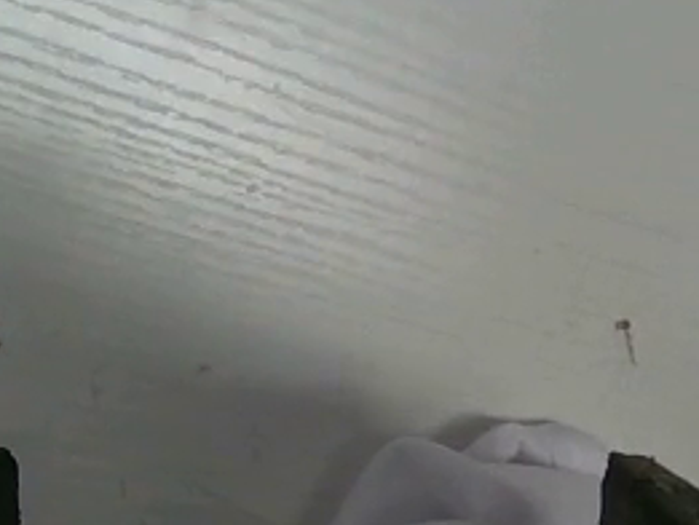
Distance to the spot at (622, 349) exceeds distance to the spot at (100, 523) by how much? Measure in inches. Return JSON. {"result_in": 1.2}
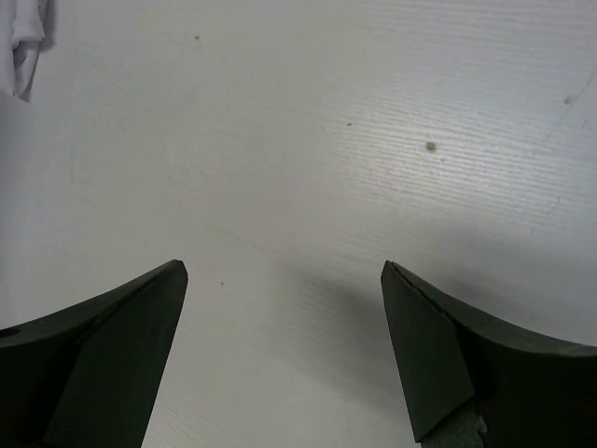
Distance to the spot at (203, 263) exceeds distance to the spot at (147, 366) by how much? Measure in inches. Return JSON. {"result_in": 7.6}
